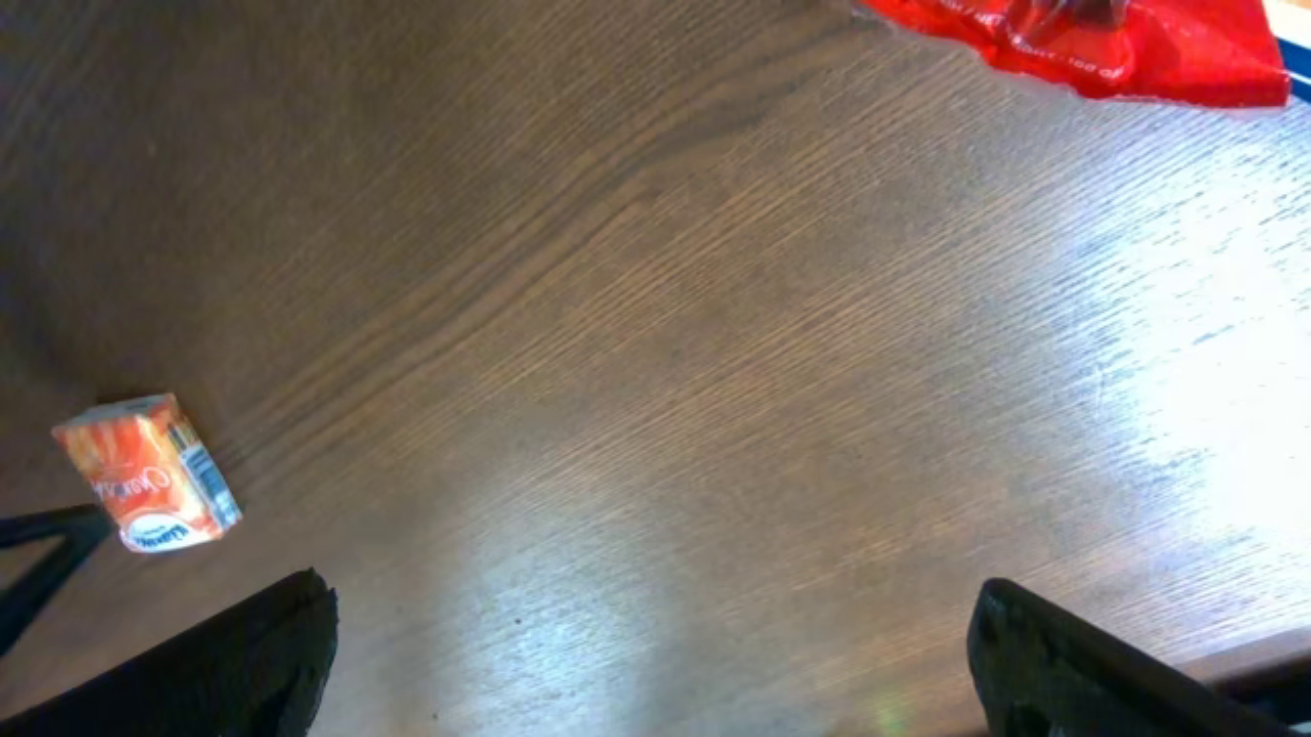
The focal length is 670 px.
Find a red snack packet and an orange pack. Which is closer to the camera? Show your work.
Red snack packet: pixel (1168, 50), depth ~ 13.6 cm
Orange pack: pixel (138, 453), depth ~ 30.9 cm
Depths: 13.6 < 30.9
Answer: red snack packet
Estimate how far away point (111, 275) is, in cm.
29.8
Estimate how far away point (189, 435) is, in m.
0.322
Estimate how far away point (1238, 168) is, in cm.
20.7
